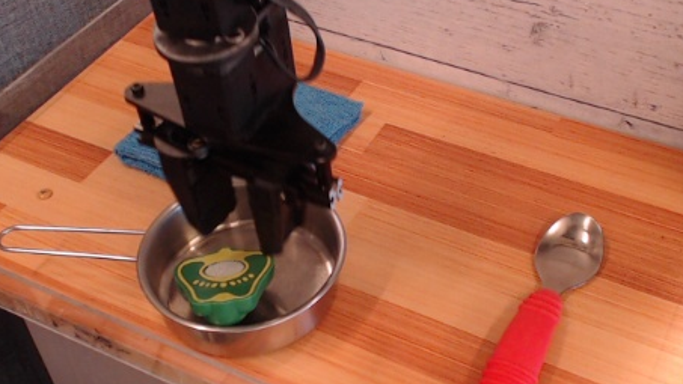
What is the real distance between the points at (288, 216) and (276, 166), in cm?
4.0
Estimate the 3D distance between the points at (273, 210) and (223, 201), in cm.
5.8
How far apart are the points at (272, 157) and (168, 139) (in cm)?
5.1
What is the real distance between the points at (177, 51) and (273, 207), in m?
0.08
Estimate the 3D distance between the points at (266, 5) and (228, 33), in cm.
2.8
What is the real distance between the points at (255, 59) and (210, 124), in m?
0.03
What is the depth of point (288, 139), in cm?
36.5
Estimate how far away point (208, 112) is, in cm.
36.1
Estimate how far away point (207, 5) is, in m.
0.32
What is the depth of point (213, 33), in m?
0.33
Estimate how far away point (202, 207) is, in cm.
41.4
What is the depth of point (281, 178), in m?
0.37
